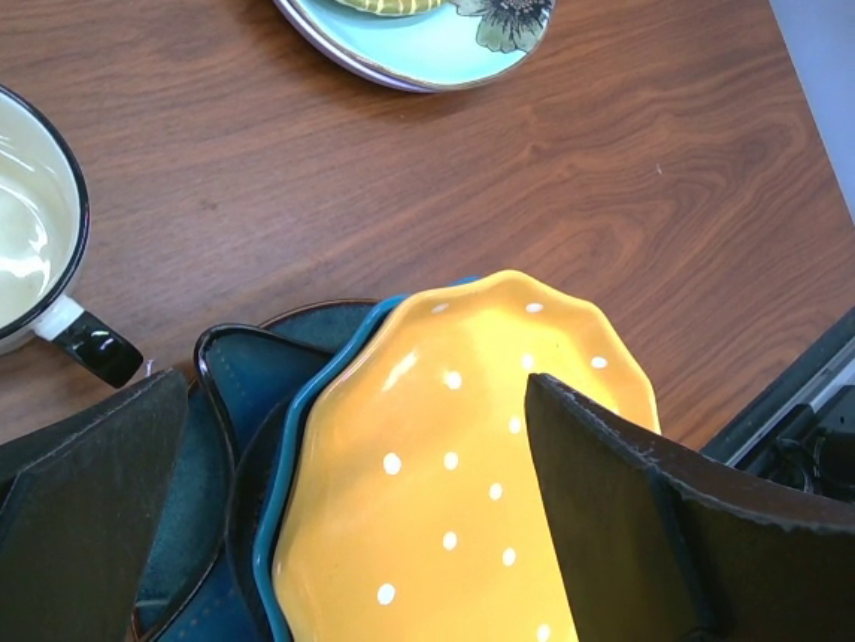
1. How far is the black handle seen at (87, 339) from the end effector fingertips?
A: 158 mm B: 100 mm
B: 100 mm
